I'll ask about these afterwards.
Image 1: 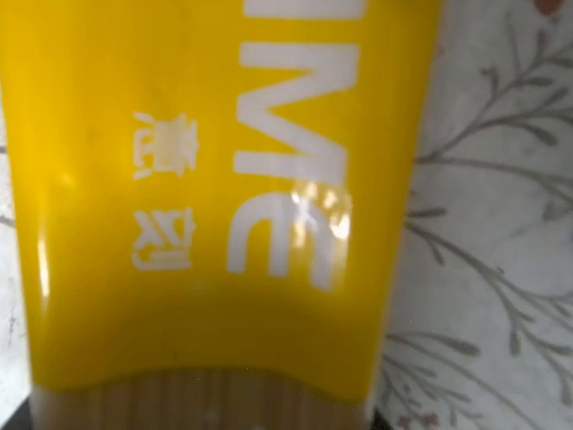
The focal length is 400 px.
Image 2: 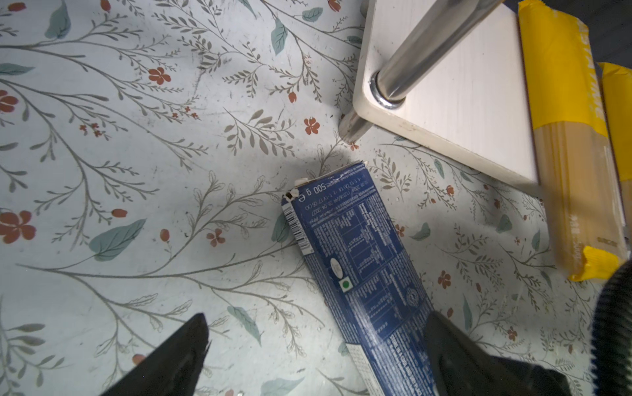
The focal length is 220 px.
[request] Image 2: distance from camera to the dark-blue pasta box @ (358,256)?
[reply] 163 mm, roughly.
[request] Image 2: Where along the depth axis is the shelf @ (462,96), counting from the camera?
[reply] Its depth is about 194 mm.
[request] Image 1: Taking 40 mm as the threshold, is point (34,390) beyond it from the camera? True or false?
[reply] True
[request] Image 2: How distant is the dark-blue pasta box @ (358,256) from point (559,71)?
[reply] I'd say 265 mm.
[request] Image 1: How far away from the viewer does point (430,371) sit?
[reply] I'd estimate 109 mm.
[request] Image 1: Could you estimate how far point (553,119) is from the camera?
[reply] About 93 mm.
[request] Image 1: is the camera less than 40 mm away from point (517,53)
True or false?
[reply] False
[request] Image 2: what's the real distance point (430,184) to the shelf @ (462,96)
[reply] Looks like 86 mm.
